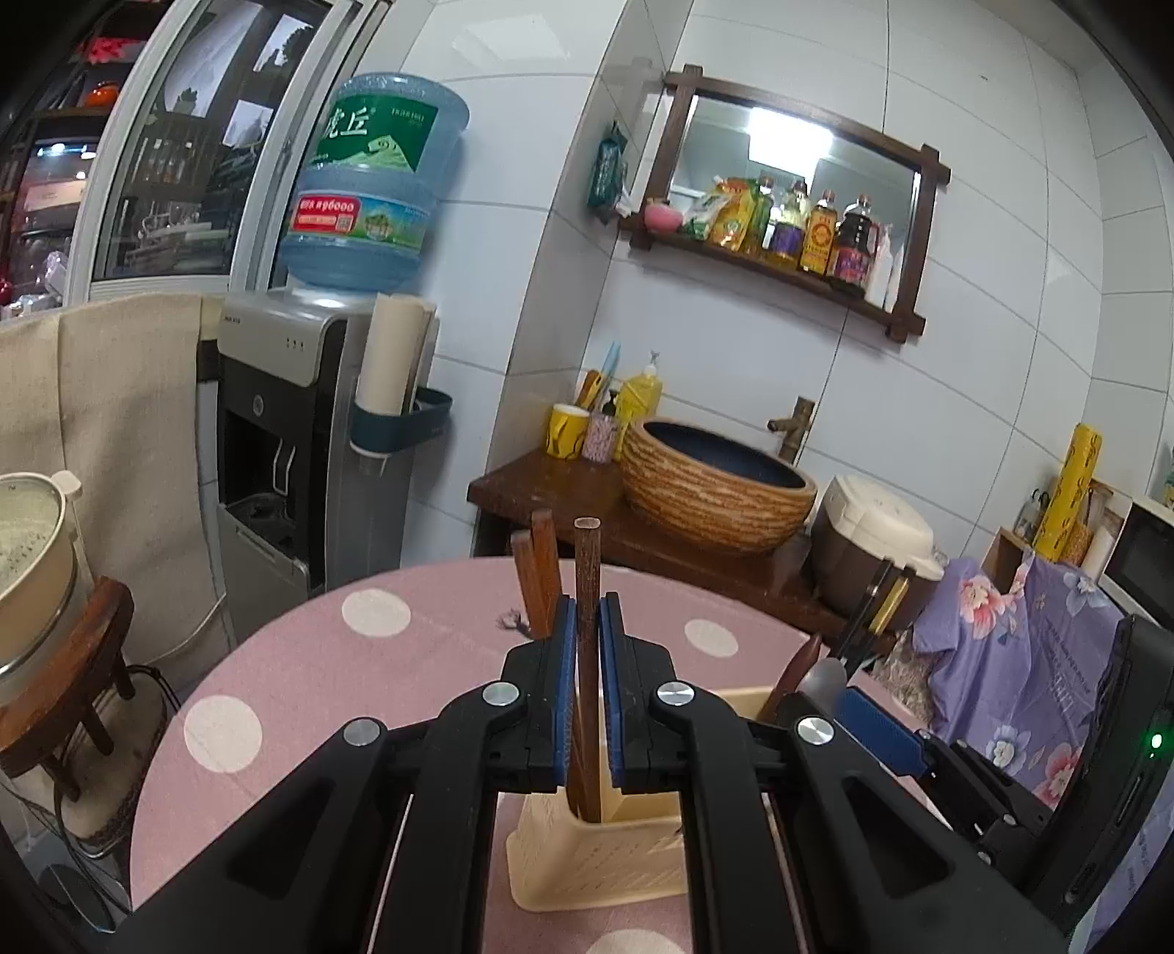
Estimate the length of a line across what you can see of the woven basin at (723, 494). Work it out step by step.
Real span: about 34.0 cm
Opposite edges: (622, 455), (802, 526)
Span in the image = sqrt((802 - 622)^2 + (526 - 455)^2) = 193 px
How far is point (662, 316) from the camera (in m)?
1.024
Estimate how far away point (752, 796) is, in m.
0.051
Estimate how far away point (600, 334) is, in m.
1.076
